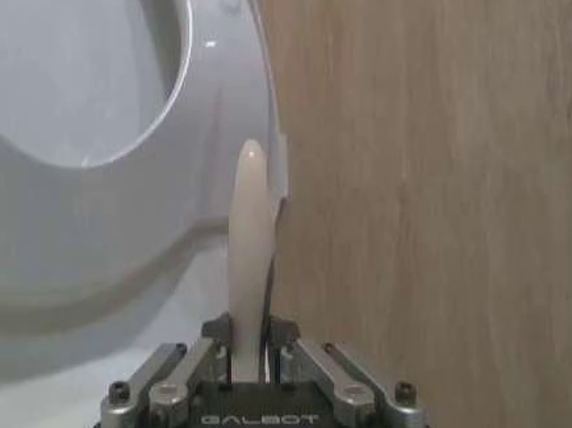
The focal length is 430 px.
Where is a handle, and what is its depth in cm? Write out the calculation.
Location: (250, 225)
Edge pixels: (228, 259), (273, 261)
Apparent size = √((273 − 228)² + (261 − 259)²) = 45 px
Actual size ≈ 1.9 cm
Distance = focal length × actual size / apparent size = 430 × 1.9 / 45 = 18.2 cm
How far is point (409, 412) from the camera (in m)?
0.115
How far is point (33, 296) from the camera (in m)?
0.264
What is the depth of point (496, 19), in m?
0.559
